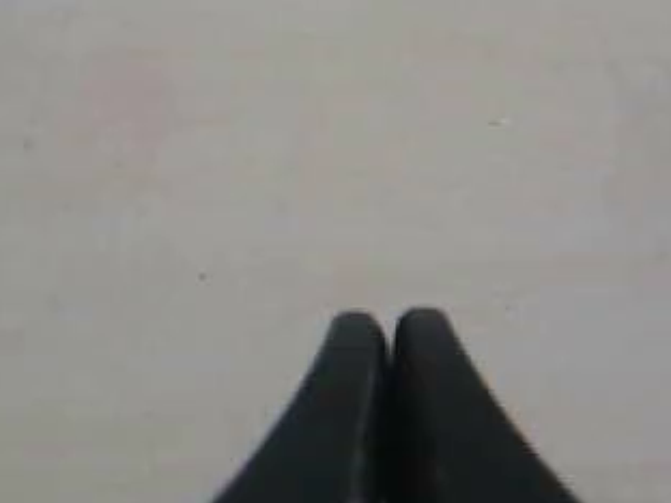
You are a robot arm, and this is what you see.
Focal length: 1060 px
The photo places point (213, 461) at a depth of 32 cm.
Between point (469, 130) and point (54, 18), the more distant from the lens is point (54, 18).
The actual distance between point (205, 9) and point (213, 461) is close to 25 cm.
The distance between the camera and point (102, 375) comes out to 34 cm.
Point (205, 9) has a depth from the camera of 49 cm.
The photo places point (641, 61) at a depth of 45 cm.
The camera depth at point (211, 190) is 40 cm.
